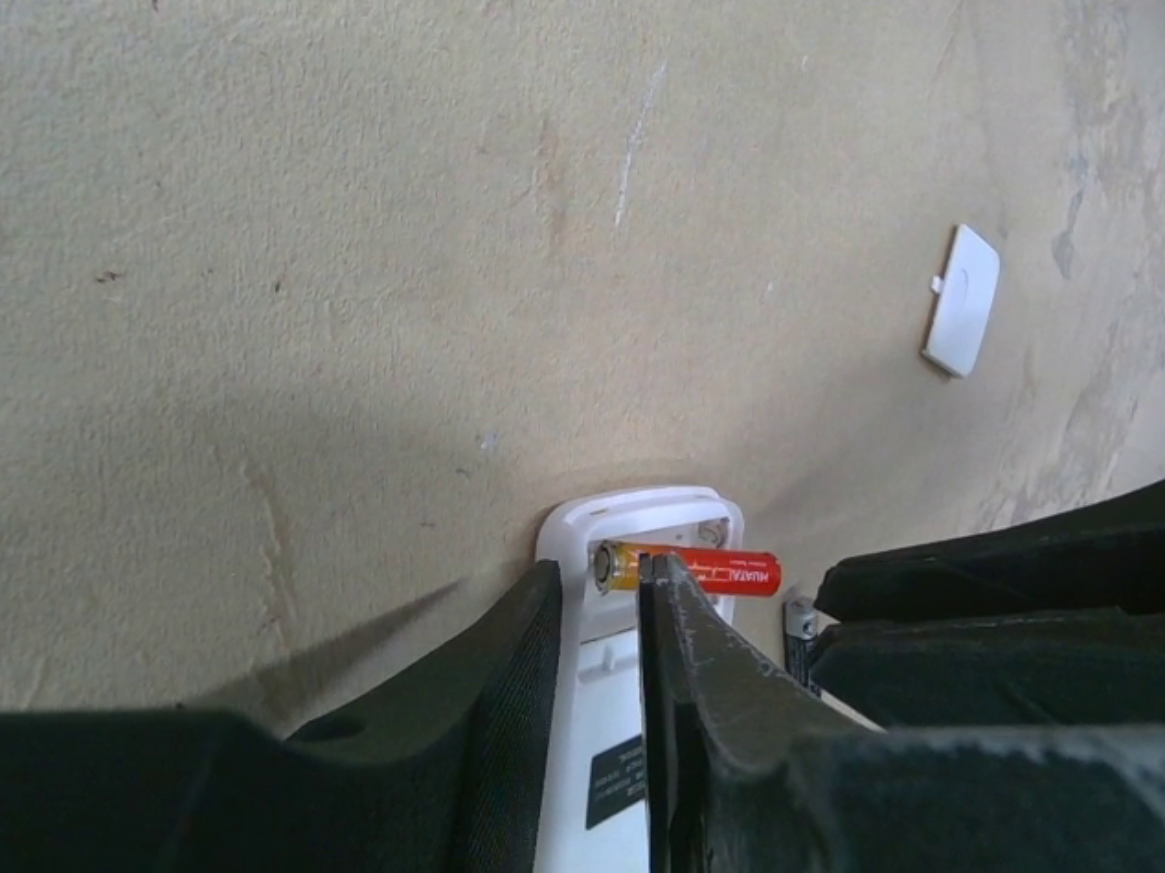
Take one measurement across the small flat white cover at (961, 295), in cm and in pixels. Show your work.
True size ≈ 5.1 cm
Opposite edges: (941, 369), (978, 235)
Size in the image = √((978 - 941)² + (369 - 235)²) = 139 px
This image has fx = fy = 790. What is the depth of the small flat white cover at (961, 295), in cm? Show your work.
Depth = focal length × true size / size in the image = 790 × 5.1 / 139 = 29.0 cm
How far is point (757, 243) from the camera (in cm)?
19.9
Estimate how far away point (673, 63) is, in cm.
16.8
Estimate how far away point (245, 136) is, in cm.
11.1
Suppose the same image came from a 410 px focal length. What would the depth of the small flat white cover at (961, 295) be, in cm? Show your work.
Depth = focal length × true size / size in the image = 410 × 5.1 / 139 = 15.0 cm
